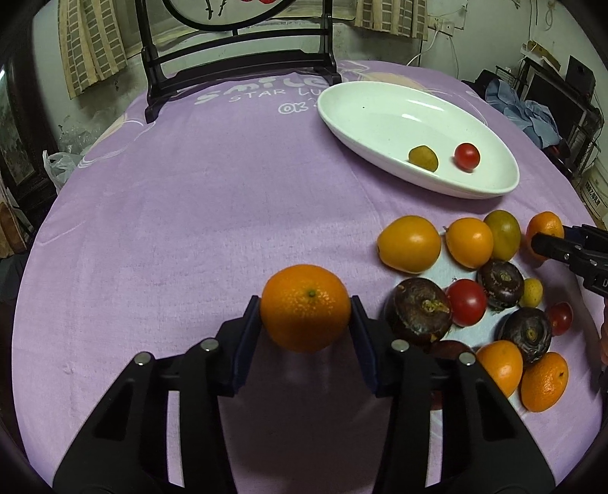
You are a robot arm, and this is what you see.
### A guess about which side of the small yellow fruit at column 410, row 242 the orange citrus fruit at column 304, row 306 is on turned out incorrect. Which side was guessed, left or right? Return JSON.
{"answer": "right"}

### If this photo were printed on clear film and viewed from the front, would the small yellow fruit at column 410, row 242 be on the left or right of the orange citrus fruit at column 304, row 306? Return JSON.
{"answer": "right"}

